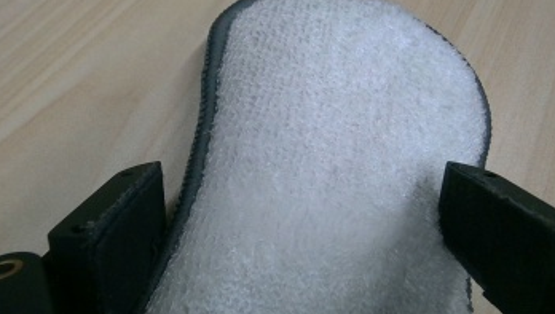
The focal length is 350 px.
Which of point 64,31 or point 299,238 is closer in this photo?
point 299,238

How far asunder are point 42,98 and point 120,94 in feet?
0.083

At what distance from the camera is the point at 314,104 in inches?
4.09

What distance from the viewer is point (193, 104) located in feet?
0.393

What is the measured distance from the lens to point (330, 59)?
0.370 ft

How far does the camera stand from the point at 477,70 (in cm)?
14.1

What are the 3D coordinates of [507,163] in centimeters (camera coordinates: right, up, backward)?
(8.4, -0.2, -12.8)

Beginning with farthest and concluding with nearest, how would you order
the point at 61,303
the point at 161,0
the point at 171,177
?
the point at 161,0 → the point at 171,177 → the point at 61,303

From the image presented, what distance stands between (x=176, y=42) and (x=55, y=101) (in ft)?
0.151

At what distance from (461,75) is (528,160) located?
0.042m

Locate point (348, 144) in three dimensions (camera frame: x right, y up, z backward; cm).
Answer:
(2.0, 0.4, -10.0)

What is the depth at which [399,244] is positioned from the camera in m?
0.091

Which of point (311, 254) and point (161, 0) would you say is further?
point (161, 0)

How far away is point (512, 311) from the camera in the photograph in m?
0.071

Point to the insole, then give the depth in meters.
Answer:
[332, 184], 0.095 meters

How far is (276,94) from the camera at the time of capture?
0.103m

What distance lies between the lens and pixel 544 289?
0.208 ft

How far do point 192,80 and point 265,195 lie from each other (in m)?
0.056
